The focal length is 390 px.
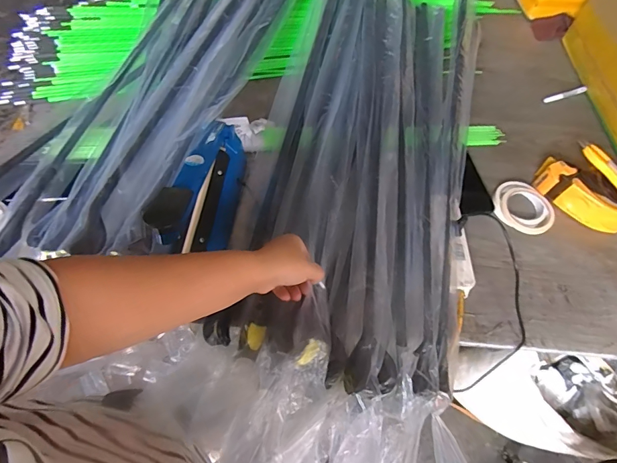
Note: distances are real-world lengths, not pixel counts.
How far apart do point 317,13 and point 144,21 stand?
1.186ft

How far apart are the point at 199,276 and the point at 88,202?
0.750 feet

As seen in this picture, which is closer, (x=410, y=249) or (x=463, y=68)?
(x=410, y=249)

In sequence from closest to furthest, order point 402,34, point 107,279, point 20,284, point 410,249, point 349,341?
point 20,284 < point 107,279 < point 349,341 < point 410,249 < point 402,34

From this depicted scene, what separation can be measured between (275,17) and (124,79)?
1.130ft

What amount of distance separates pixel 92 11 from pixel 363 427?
98.5 centimetres

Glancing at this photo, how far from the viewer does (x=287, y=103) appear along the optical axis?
29.64 inches

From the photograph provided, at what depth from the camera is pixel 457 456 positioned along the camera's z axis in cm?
49.1

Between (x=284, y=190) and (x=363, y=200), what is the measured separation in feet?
0.428

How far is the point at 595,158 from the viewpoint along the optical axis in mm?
692

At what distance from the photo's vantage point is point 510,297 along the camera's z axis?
60.0 cm

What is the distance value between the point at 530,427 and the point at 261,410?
102.6 cm

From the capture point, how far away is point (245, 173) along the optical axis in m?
0.656

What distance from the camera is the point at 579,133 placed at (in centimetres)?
81.4

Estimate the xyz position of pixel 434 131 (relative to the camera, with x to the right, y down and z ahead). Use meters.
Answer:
(0.233, -0.185, 0.731)

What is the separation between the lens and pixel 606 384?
0.949 metres

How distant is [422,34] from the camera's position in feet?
2.893

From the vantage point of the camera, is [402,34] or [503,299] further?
[402,34]

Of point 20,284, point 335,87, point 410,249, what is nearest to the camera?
point 20,284

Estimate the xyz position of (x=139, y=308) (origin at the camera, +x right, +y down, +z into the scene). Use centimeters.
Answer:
(-14.5, 6.6, 32.6)

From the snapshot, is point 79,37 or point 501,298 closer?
point 501,298

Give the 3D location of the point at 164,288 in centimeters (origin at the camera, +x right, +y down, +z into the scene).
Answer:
(-12.7, 5.1, 33.8)

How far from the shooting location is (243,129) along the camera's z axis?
69.6 cm
